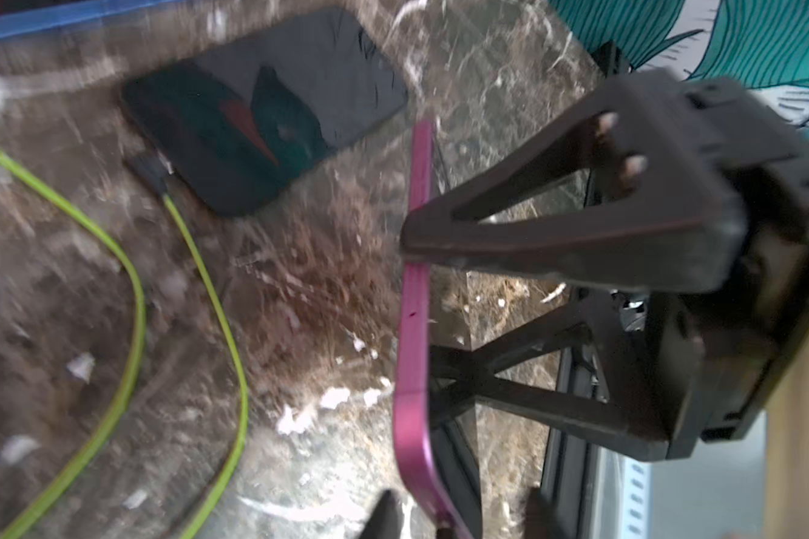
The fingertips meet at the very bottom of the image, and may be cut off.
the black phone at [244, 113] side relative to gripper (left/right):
Left.
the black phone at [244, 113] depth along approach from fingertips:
15.9 cm.
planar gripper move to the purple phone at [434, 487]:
Left 0.6 cm and up 0.7 cm.
